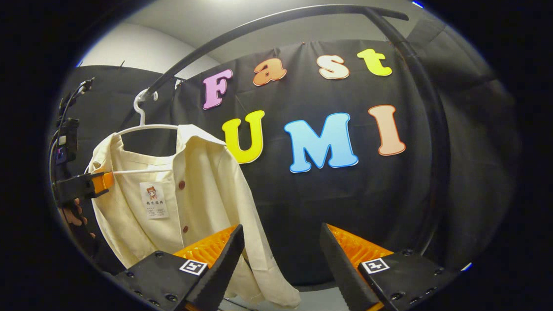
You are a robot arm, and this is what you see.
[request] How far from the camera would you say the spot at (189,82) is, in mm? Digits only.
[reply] 1109
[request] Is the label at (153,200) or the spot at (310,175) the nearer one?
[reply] label at (153,200)
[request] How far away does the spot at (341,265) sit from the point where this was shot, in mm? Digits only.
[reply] 72
